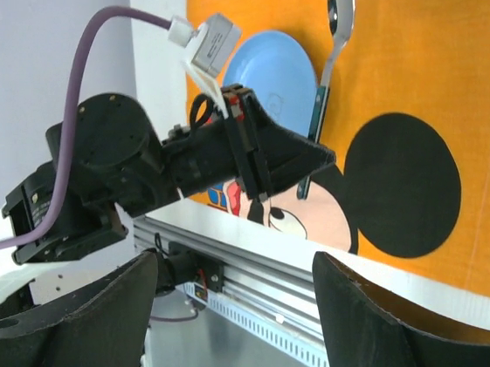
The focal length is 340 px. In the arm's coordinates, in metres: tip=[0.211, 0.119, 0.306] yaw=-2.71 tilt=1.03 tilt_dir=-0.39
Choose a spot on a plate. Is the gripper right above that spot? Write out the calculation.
Plate: pixel (271, 64)
Going straight down, the gripper lands at: (455, 194)
Offset right in the image: about -0.253 m
Offset up in the image: about 0.161 m
Image right, in the arm's axes = (cos(yaw), sin(yaw)) = (cos(-2.71), sin(-2.71)) = (-0.908, -0.418)
Image up, in the arm's axes = (-sin(yaw), cos(yaw)) = (0.418, -0.908)
Move = offset right * image right + offset up * image up = -0.253 * (-0.908, -0.418) + 0.161 * (0.418, -0.908) = (0.297, -0.040) m
Target = tip + move = (0.211, 0.119) + (0.297, -0.040) = (0.508, 0.079) m
Distance to move = sqrt(0.297^2 + (-0.040)^2) = 0.300 m
Lined up (within 0.02 m)? 0.300 >= 0.02, so no
